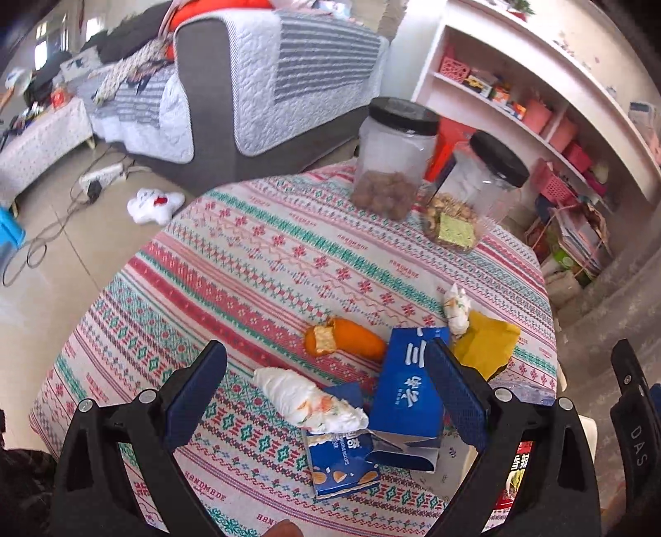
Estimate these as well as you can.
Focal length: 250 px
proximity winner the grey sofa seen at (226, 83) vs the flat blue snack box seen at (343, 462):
flat blue snack box
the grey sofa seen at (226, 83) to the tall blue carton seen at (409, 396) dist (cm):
50
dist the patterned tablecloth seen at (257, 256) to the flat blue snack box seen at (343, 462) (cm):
23
